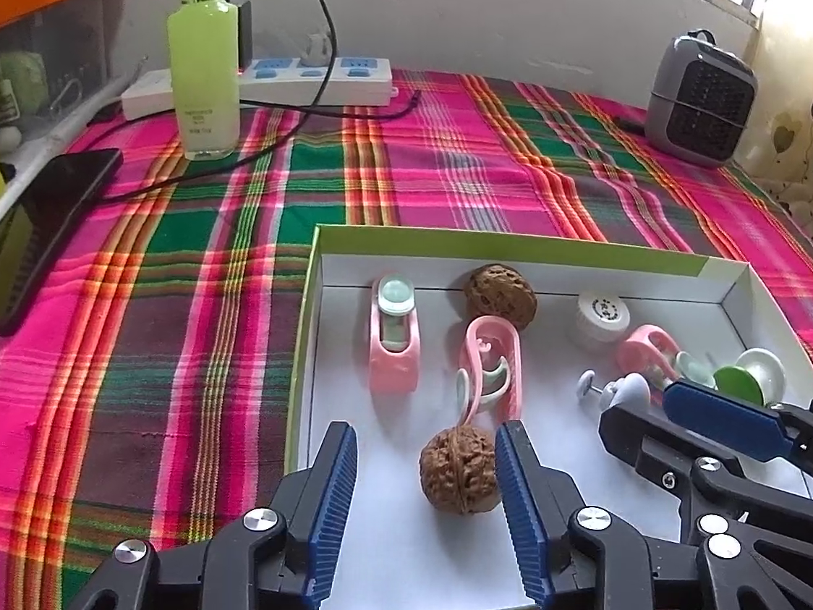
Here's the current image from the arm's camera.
Prompt: Would you mind estimating how wide the pink clip located at [490, 349] is? Tell me briefly.
Response: Looks like 2.4 cm.

Prompt: depth from camera for the green bottle located at [201, 32]
Answer in a sentence.
Response: It's about 20.8 cm away.

Prompt: I need to know which of the grey heater located at [704, 91] and the white round cap located at [603, 316] is farther from the camera. Answer in a sentence.
Response: The grey heater, it's more distant.

Prompt: Along the viewing direction, how far away is the pink clip located at [490, 349]? Answer in a sentence.
Response: I'd estimate 17.2 cm.

